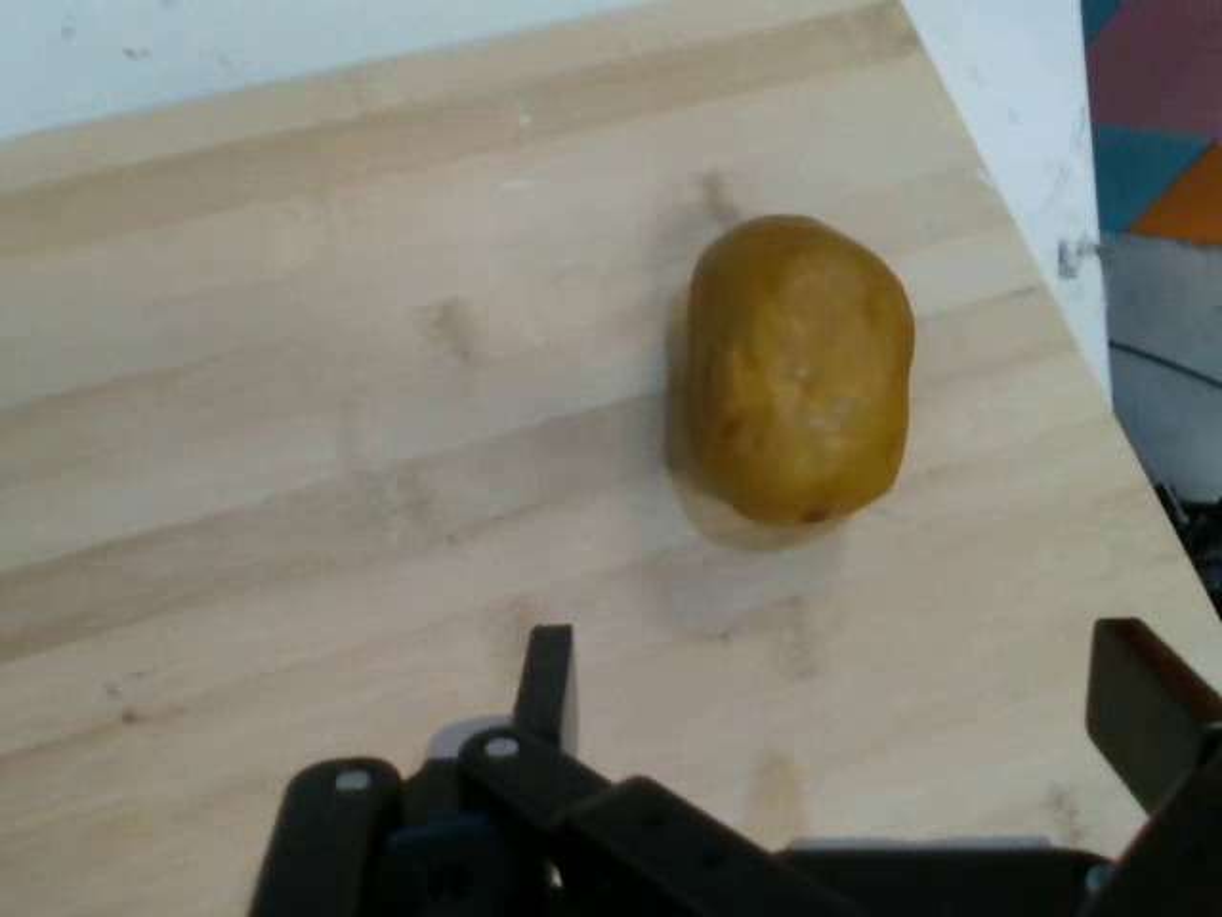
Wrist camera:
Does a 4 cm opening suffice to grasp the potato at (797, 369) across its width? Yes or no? no
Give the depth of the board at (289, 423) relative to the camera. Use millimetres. Looking through the camera, the board at (289, 423) is about 341 mm away.
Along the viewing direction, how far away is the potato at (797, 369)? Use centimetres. Relative to the camera, the potato at (797, 369) sits at a depth of 30.2 cm.
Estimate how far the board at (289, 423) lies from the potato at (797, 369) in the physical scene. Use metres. The real-world distance between the potato at (797, 369) and the board at (289, 423) is approximately 0.149 m.
